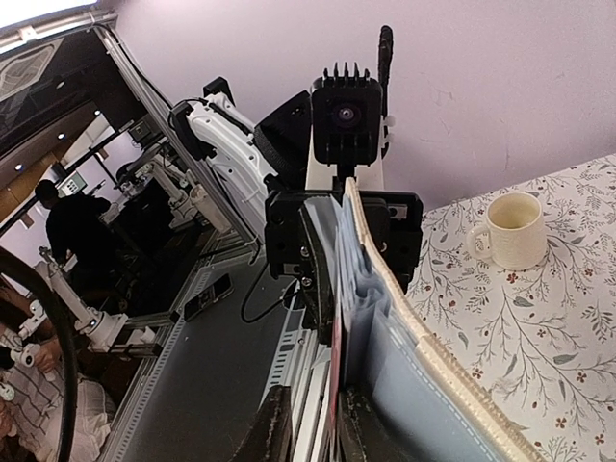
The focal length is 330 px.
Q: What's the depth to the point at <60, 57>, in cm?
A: I'd say 291.4 cm.
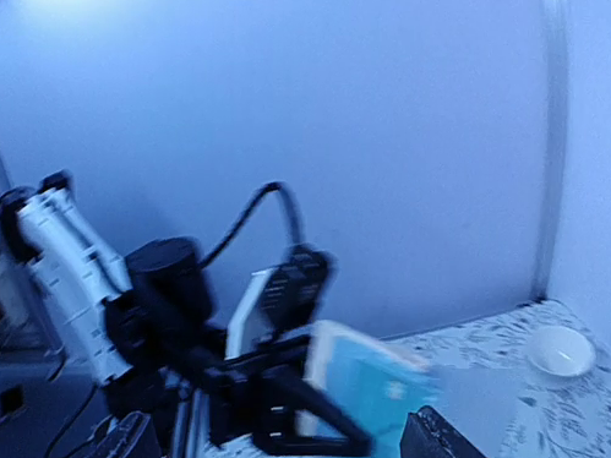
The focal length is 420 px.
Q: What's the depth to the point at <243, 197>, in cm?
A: I'd say 67.0 cm.
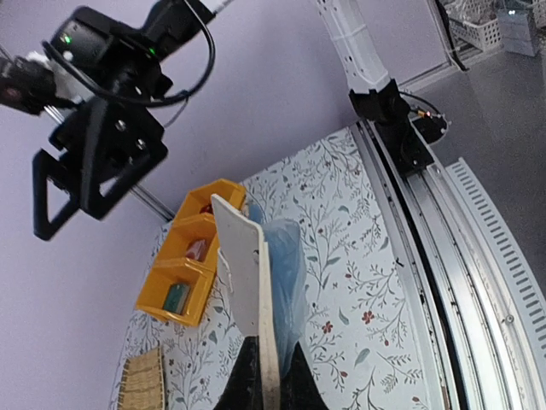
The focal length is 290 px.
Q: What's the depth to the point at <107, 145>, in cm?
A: I'd say 16.4 cm.
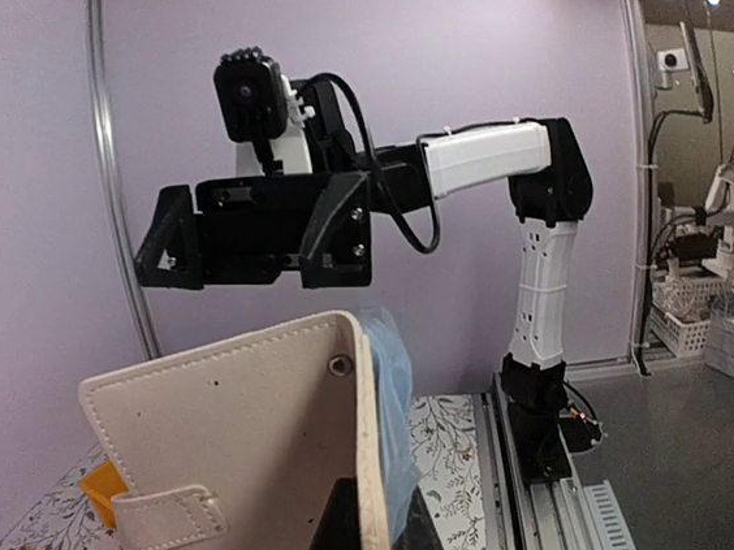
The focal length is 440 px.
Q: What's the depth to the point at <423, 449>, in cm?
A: I'd say 64.4 cm.
